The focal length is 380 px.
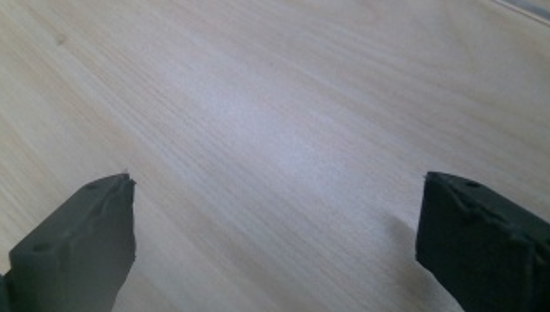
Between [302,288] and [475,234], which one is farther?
[302,288]

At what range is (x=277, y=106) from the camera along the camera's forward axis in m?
0.143

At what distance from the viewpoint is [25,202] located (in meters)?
0.141

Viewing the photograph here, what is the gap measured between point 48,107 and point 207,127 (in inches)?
2.90

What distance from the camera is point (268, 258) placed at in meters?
0.123

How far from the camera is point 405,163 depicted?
130mm

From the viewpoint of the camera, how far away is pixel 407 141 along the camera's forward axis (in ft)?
0.435

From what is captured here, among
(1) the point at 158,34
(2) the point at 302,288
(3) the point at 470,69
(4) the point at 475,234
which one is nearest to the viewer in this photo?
(4) the point at 475,234

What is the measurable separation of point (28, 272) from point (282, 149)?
0.092 meters

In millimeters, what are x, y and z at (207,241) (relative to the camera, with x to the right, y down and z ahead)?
(-23, 29, 128)

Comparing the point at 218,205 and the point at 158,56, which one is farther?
the point at 158,56

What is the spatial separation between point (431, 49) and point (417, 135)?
0.035m

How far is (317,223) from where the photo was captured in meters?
0.126

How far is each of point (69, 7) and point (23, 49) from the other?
0.096 ft

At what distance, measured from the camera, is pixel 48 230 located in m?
0.066

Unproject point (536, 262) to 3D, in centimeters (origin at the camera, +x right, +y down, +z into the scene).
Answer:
(4.3, 1.8, 6.6)

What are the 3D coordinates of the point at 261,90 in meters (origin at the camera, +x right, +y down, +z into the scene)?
(-0.005, -0.025, 0.147)

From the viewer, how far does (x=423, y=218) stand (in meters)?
0.095

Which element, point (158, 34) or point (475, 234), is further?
point (158, 34)

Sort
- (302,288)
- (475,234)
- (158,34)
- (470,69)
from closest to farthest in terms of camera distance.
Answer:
(475,234)
(302,288)
(470,69)
(158,34)

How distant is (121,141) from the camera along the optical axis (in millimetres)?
146

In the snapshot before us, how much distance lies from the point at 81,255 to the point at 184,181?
0.070m

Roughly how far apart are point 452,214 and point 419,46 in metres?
0.082
